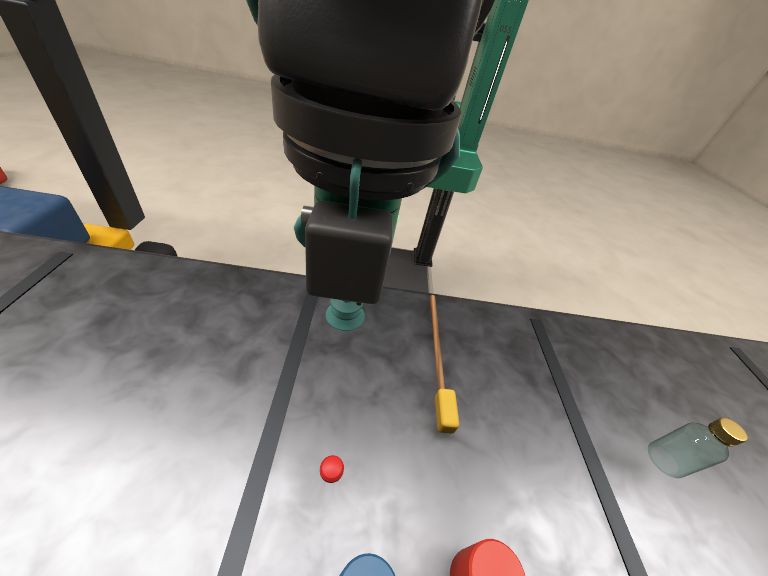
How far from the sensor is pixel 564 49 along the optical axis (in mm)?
4273

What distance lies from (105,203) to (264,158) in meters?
1.719

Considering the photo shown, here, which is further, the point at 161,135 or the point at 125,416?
the point at 161,135

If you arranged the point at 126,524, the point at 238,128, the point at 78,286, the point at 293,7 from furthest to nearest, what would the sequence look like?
1. the point at 238,128
2. the point at 78,286
3. the point at 126,524
4. the point at 293,7

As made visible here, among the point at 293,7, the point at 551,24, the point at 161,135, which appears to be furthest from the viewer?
the point at 551,24

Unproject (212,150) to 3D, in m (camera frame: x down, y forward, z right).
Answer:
(-1.232, 2.835, -1.537)

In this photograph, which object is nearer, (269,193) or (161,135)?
(269,193)

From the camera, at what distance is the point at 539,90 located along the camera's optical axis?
460.8cm

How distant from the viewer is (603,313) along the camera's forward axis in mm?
2054

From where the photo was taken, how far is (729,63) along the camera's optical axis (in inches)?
169.27

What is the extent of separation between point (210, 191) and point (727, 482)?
9.193ft

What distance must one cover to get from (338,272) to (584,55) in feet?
19.417

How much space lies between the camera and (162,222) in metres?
2.014

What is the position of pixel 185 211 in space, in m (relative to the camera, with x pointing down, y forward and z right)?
(-0.516, 2.134, -1.339)

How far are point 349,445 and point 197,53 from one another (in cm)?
596.1

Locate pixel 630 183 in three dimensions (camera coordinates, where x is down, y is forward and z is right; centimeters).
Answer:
(-131.4, 397.9, 310.0)

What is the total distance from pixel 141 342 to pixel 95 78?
16.441 ft

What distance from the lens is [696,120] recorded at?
188.44 inches

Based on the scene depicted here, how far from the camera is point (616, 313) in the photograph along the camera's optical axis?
81.71 inches

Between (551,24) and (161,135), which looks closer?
(161,135)

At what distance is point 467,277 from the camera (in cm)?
210.1

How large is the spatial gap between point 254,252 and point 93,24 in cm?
518.3

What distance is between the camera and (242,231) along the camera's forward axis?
2.076 m
